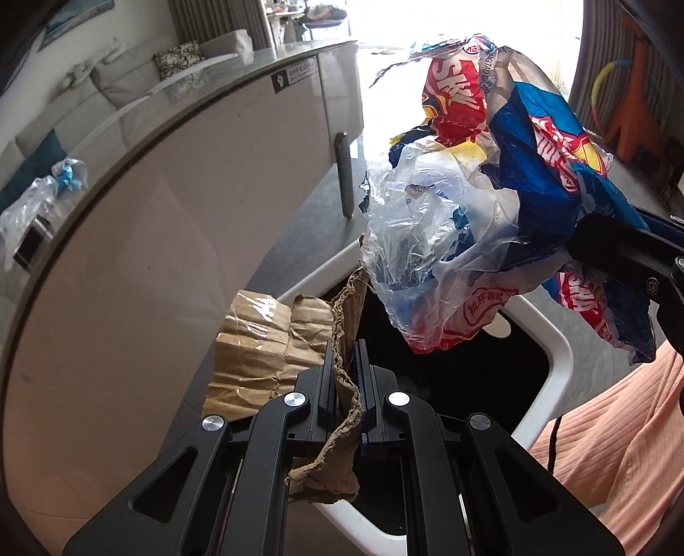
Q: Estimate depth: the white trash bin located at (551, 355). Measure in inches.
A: approximately 5.8in
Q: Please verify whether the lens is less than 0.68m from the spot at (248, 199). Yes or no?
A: yes
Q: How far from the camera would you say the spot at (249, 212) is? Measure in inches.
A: approximately 11.8in
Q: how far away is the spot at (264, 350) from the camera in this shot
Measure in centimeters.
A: approximately 12.5cm
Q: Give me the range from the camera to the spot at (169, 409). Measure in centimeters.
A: approximately 24.4cm
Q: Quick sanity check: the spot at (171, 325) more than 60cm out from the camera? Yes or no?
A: no
